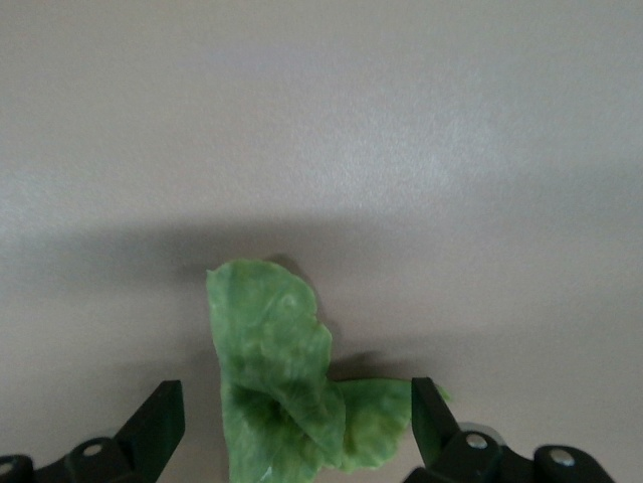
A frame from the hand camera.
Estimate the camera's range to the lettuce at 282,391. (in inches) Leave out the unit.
6.6
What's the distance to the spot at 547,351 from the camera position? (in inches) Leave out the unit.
7.3
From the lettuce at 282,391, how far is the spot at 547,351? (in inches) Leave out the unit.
5.0
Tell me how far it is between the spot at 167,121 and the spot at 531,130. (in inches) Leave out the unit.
6.5
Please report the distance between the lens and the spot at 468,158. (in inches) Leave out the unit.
6.9
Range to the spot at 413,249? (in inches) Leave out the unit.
7.1
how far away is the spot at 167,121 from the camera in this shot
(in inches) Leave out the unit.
6.8
